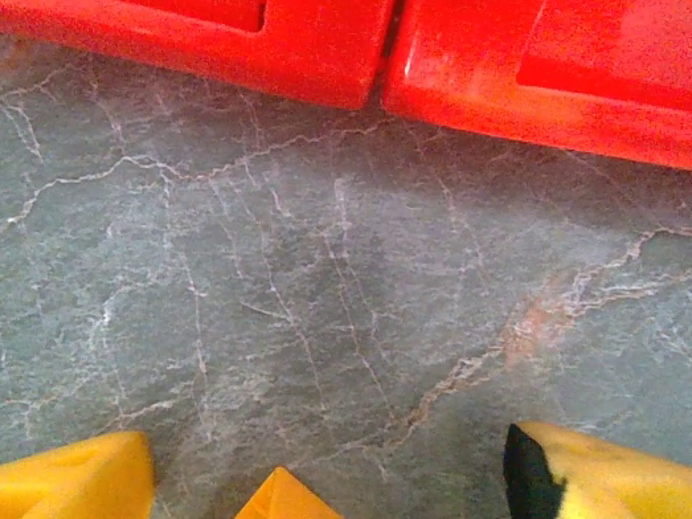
Q1. How far into the scene is pixel (330, 266), counting from the camera?
(A) 13.8 centimetres
(B) 19.5 centimetres
(C) 27.4 centimetres
(D) 9.8 centimetres
A1. (D)

Q2. Distance from camera: which is greater, pixel (618, 494) or pixel (106, 385)?
(A) pixel (106, 385)
(B) pixel (618, 494)
A2. (A)

Q3. Is pixel (422, 511) less than 4.8 centimetres from the camera?
(A) No
(B) Yes
A3. (A)

Q4. Pixel (486, 485) — depth?
(A) 20.9 centimetres
(B) 9.8 centimetres
A4. (B)

Q5. What distance is pixel (267, 315) from the camera at?
(A) 6.3 centimetres
(B) 9.7 centimetres
A5. (B)

Q6. distance from camera to pixel (381, 453)?
(A) 20.1 centimetres
(B) 9.7 centimetres
A6. (B)

